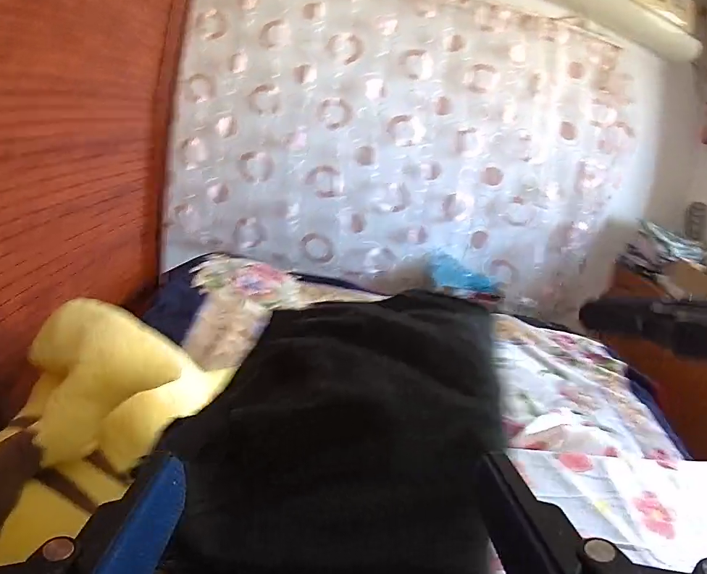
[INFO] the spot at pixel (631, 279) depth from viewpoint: 1.954 m.
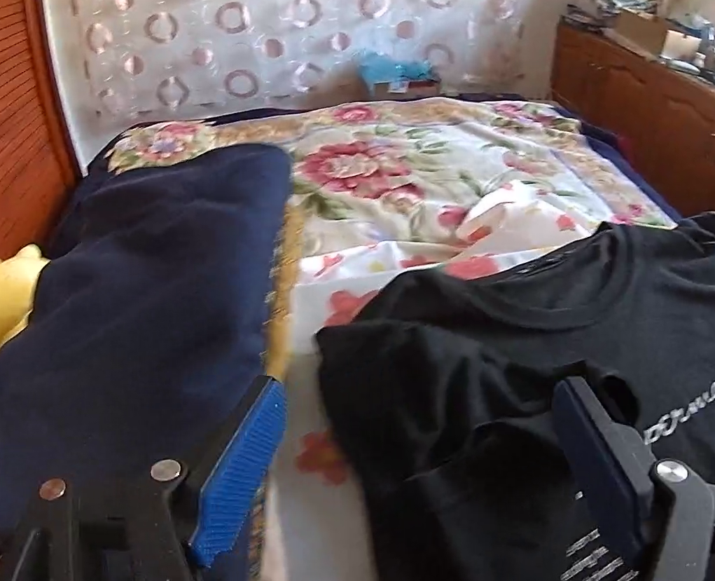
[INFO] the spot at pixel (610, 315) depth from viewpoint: 0.276 m.
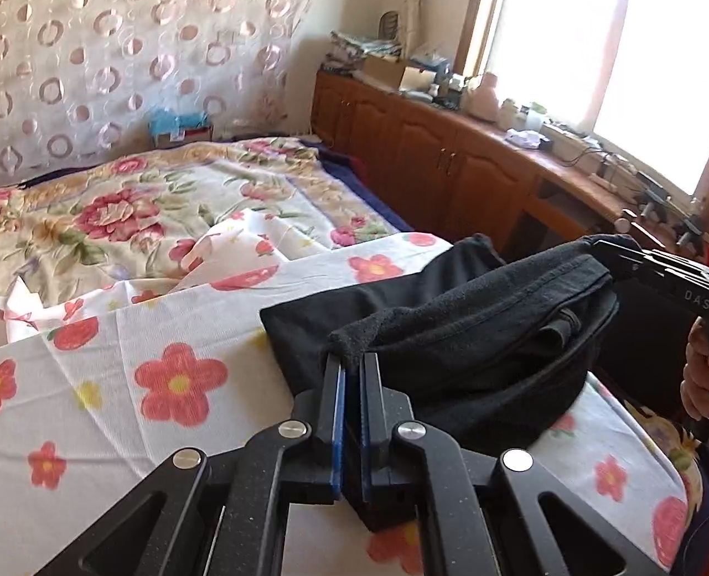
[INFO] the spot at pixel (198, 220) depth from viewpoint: 0.795 m.
